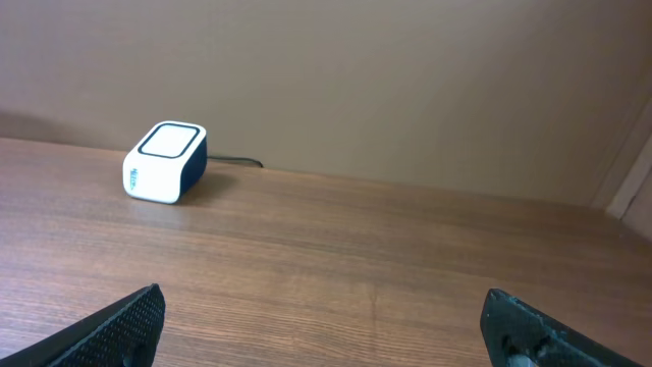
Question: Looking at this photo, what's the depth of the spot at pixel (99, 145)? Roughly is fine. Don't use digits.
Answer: Six hundred forty-seven millimetres.

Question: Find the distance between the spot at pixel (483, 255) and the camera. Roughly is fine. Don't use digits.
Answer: Four hundred fifty-four millimetres.

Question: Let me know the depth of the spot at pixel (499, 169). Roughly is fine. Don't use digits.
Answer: Six hundred twenty-seven millimetres.

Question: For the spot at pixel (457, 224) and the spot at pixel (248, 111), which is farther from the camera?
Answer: The spot at pixel (248, 111).

